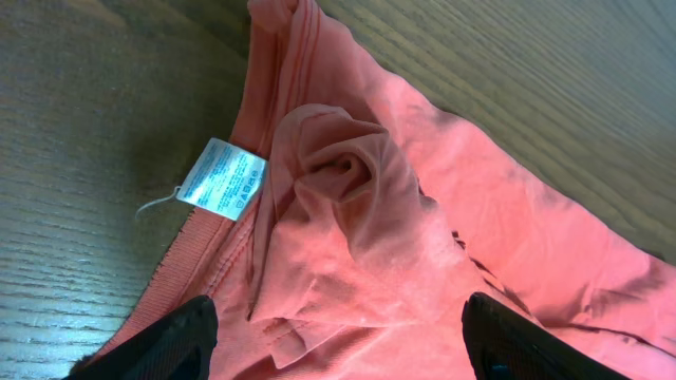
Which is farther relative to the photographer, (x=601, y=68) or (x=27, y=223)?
(x=601, y=68)

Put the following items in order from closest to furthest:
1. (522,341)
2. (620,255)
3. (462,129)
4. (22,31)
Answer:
(522,341) → (22,31) → (462,129) → (620,255)

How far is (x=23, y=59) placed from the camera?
132 mm

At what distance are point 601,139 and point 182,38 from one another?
351mm

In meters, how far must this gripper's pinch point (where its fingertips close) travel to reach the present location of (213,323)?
0.035

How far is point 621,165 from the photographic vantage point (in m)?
0.329

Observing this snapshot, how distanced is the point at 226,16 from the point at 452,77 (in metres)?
0.146

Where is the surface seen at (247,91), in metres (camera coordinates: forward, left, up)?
(0.167, 0.045, 0.049)

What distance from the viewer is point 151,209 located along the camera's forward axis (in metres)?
0.152

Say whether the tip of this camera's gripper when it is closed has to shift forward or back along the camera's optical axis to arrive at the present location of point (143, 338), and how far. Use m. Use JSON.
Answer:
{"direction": "back", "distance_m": 0.028}

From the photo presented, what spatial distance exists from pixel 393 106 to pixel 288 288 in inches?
4.51

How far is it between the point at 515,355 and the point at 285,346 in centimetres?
12.6

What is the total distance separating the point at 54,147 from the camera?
0.447 ft

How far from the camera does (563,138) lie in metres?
0.287

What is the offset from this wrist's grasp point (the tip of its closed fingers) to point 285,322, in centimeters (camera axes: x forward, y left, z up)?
(7.3, 2.6, -3.1)

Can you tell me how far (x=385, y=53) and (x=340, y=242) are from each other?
0.395 ft

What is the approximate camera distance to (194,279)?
0.520 ft

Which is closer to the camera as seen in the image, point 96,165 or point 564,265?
point 96,165

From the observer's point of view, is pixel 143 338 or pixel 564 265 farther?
pixel 564 265

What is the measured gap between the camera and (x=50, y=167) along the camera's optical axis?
0.136m

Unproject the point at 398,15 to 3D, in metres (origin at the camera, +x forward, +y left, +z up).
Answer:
(0.210, -0.035, 0.108)

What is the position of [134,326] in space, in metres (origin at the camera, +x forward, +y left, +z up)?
(0.149, 0.091, -0.059)

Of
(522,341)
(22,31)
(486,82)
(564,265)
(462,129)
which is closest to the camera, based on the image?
(522,341)

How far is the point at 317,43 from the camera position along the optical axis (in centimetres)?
17.3

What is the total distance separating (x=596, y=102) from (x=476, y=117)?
6.09 inches

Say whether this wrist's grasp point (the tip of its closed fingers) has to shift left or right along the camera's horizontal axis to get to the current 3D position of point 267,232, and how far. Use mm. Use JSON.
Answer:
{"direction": "left", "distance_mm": 33}

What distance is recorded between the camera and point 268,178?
0.160 meters
